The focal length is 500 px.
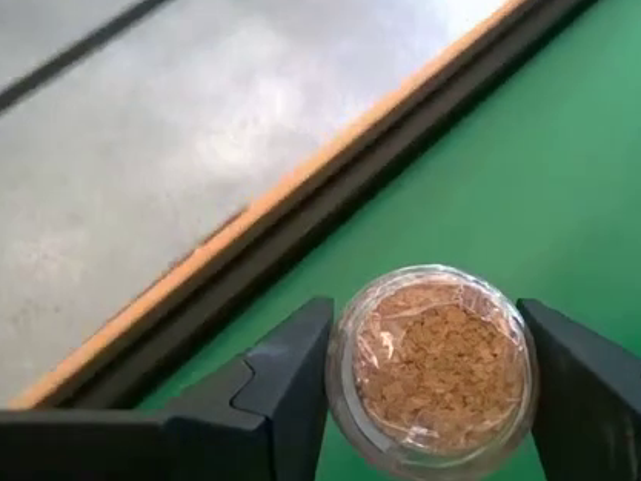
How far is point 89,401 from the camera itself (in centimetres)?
18.8

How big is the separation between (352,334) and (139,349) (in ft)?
0.438

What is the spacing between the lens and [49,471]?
4.1cm

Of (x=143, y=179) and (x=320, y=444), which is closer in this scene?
(x=320, y=444)

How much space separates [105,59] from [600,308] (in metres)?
1.512

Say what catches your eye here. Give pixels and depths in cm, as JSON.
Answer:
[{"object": "spice jar", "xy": [434, 372], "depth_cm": 7.6}]

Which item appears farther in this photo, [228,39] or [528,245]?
[228,39]

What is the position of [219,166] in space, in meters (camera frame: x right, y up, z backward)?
(-0.240, 0.178, -1.236)

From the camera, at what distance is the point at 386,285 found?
8.6cm

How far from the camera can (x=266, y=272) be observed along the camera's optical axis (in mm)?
202

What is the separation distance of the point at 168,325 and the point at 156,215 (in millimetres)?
1059

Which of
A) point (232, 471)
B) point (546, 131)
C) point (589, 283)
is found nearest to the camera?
point (232, 471)

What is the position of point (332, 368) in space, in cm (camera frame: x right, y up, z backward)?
(0.2, -2.2, -8.5)

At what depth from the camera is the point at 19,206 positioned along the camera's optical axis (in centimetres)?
126.2

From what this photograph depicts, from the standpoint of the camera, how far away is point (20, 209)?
4.123 ft

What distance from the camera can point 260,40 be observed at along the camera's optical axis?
4.551 ft

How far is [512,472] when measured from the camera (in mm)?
169
